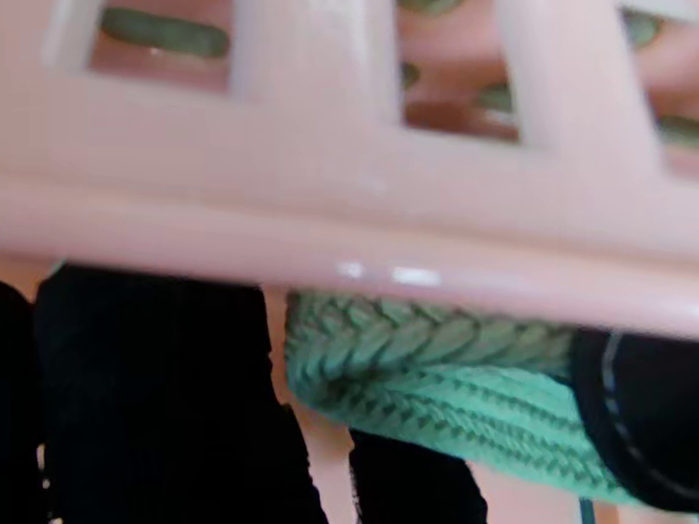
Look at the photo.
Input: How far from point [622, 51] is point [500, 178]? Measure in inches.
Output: That's roughly 0.9 inches.
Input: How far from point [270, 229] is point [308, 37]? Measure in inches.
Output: That's roughly 0.8 inches.
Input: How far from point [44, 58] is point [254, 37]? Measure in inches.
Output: That's roughly 0.6 inches.
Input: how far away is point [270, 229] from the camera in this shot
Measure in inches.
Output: 1.7 inches.
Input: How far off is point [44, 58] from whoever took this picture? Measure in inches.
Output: The depth is 1.8 inches.
